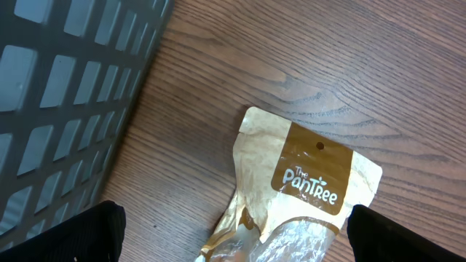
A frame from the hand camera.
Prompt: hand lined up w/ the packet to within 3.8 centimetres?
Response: No

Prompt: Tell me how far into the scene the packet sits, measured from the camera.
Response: Seen from the camera, the packet lies at a depth of 20.9 centimetres.

